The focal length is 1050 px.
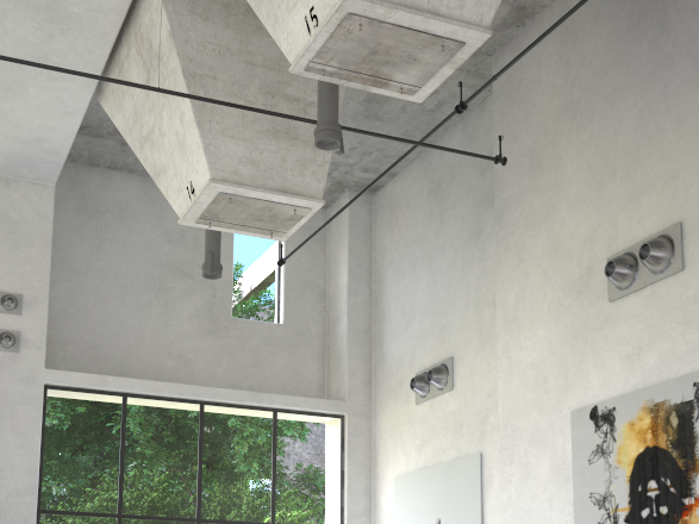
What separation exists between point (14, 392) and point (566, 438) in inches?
293

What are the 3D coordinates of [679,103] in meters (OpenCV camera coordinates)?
(3.02, -1.41, 10.23)

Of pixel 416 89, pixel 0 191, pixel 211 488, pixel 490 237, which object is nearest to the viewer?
pixel 416 89

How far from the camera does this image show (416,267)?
1556cm

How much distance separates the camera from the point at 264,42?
11048 mm

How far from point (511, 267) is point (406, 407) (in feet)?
11.7

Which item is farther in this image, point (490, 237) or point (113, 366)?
point (113, 366)

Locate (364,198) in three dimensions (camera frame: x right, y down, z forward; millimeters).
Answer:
(238, -984, 17267)

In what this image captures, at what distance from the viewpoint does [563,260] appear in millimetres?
11433

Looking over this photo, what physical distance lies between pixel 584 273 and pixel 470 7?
3.80m

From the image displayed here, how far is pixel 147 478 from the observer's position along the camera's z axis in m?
31.4

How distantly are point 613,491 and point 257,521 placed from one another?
88.1ft

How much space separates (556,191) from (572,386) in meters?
2.22

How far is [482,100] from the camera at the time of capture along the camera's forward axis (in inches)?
574

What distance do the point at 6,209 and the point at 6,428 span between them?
122 inches

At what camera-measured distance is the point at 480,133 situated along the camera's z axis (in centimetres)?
1449

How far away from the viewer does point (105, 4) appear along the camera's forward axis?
11169mm

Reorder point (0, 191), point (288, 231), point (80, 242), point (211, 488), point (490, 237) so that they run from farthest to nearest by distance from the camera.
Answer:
point (211, 488), point (80, 242), point (0, 191), point (490, 237), point (288, 231)

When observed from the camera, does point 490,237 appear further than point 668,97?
Yes

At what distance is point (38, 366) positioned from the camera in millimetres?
14159

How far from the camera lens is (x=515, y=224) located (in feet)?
40.8

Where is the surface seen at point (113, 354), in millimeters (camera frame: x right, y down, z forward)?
(-3513, 1354, 15479)
